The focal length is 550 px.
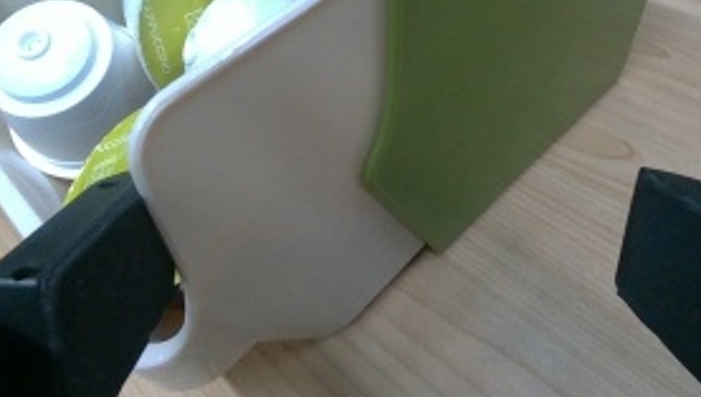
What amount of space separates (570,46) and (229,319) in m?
0.133

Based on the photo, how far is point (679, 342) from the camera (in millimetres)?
84

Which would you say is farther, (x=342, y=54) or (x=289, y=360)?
(x=289, y=360)

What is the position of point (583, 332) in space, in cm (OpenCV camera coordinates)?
(6.9, 4.0, 16.7)

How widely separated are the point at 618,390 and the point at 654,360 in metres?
0.015

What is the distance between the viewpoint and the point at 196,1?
0.427 feet

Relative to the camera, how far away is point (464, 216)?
0.182 m

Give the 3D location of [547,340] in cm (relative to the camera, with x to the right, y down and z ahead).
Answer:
(5.9, 4.2, 16.7)

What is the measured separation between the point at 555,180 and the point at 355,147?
11.5 cm

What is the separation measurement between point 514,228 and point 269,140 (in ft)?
0.423

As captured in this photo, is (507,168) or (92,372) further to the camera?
(507,168)

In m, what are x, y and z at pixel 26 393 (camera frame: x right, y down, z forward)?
(-0.036, 0.021, 0.060)

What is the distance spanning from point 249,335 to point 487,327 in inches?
3.23

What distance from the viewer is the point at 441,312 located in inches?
6.89

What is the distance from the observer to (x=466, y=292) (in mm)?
179

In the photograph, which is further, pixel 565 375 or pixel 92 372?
pixel 565 375

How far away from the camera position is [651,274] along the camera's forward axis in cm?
8.9

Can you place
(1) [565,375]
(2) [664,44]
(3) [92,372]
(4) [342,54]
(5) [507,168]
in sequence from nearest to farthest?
(3) [92,372] < (4) [342,54] < (1) [565,375] < (5) [507,168] < (2) [664,44]

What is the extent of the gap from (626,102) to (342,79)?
0.177m

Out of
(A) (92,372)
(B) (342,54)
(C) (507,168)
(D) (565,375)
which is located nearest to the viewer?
(A) (92,372)

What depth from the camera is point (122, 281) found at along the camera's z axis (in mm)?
71

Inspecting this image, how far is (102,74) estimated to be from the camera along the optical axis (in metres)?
0.136

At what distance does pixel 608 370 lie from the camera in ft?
0.523
